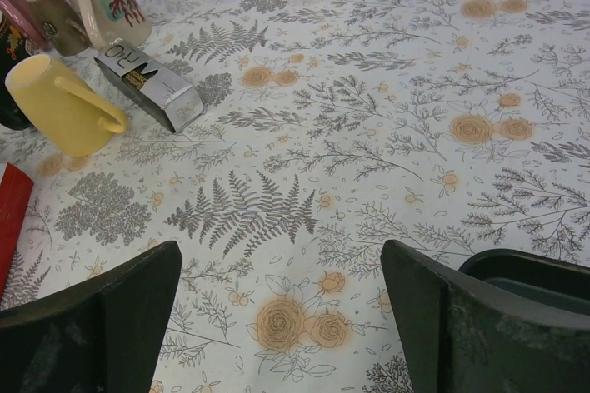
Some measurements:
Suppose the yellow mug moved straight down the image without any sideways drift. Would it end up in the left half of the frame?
yes
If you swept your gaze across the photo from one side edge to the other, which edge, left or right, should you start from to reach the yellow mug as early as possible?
left
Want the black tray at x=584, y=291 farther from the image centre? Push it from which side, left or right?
left
